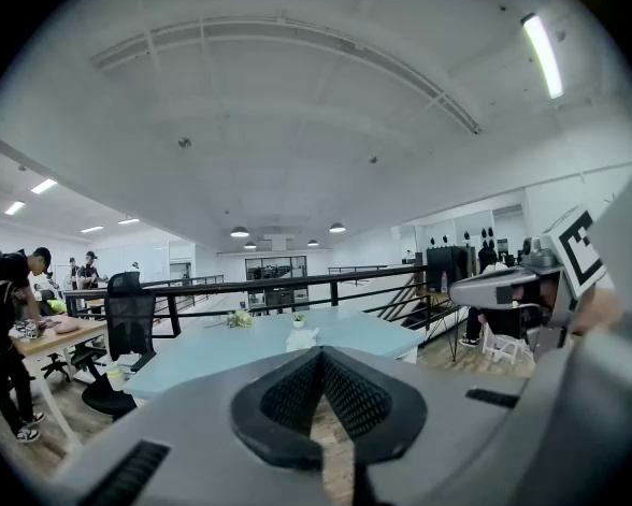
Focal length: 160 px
Tell me how much more distant point <234, 145> is than point <255, 343>.
1.99 m
Estimate how far from the lens point <232, 265> is.
6.63 m
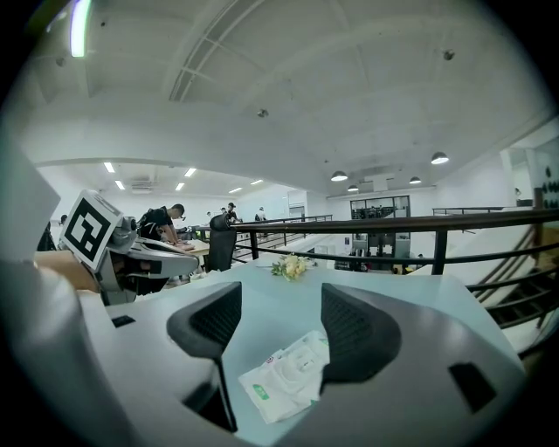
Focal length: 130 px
Estimate how far from the lens point <282, 207> is.
5.82 m
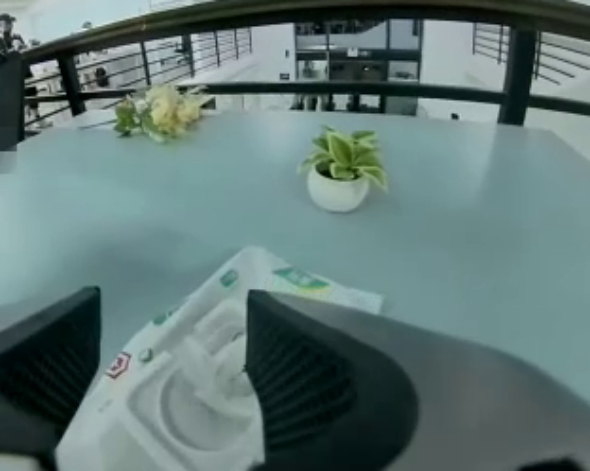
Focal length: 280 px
Estimate how far from the lens point <10, 209> is.
0.26 m
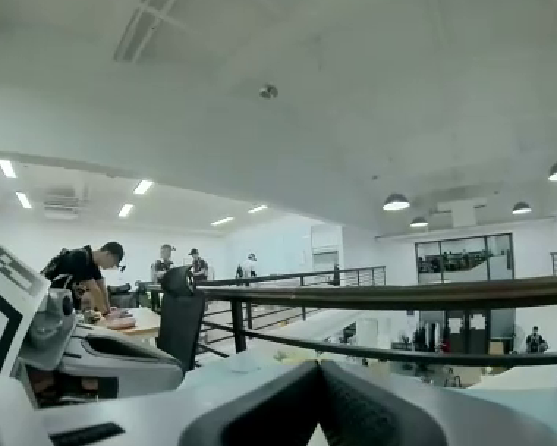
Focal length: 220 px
Estimate how far from the lens point <329, 145> is.
4.05 m
